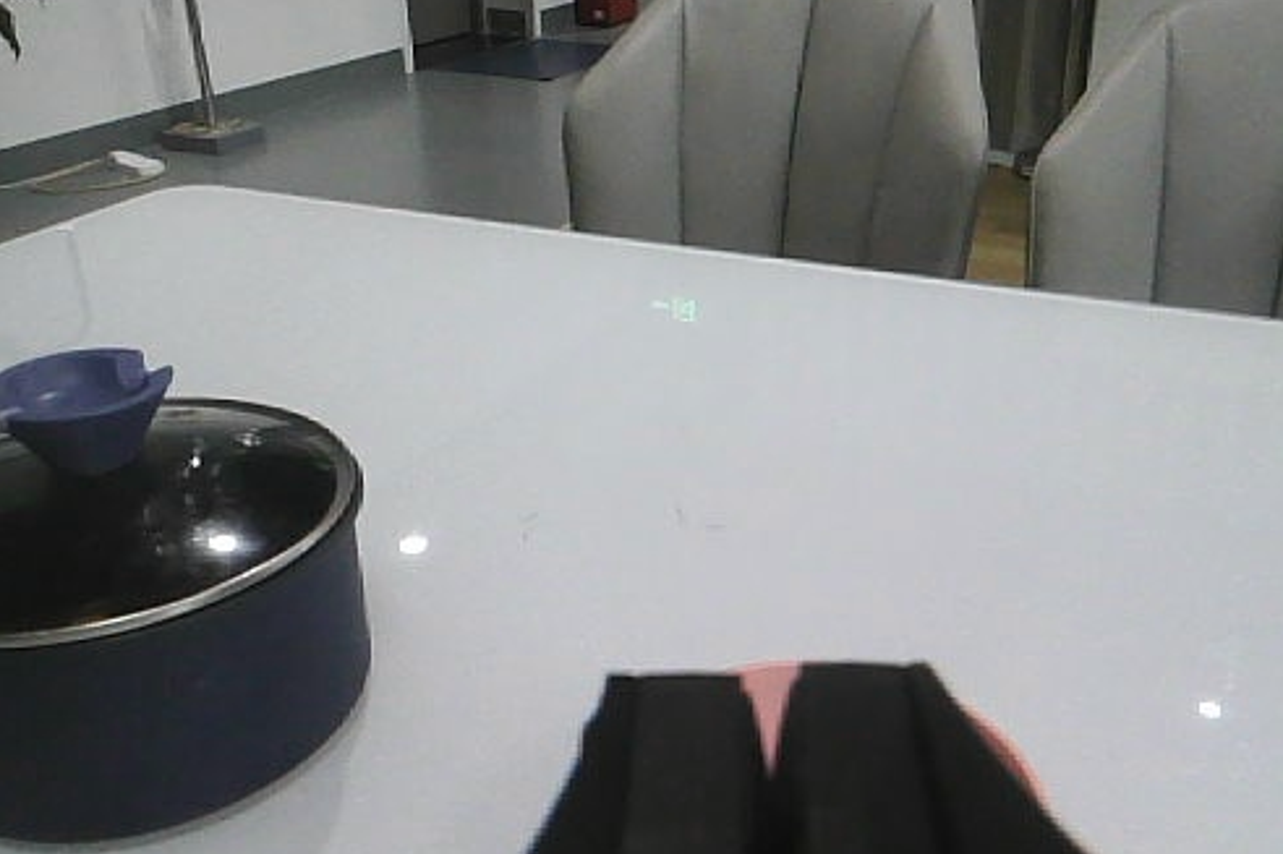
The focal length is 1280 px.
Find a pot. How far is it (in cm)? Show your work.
Location: (150, 695)
Endpoints: (141, 366), (141, 834)
Apparent size = 834 - 366 = 468 px
Actual size ≈ 16.2 cm
Distance from the camera = focal length · actual size / apparent size = 1280 · 16.2 / 468 = 44.3 cm
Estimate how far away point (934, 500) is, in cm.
65.6
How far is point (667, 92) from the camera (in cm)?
145.2
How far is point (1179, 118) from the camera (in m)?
1.272
